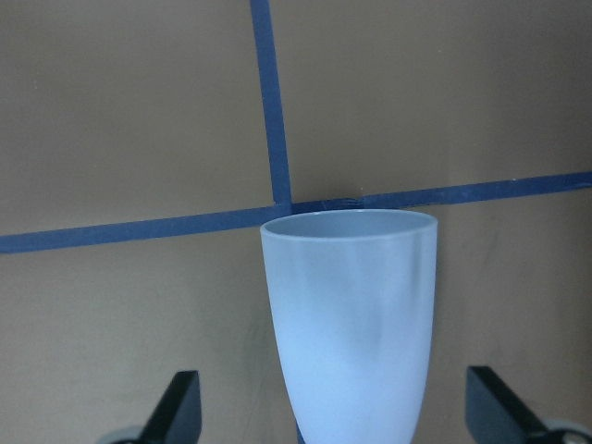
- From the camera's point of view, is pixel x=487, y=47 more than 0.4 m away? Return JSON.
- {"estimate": false}
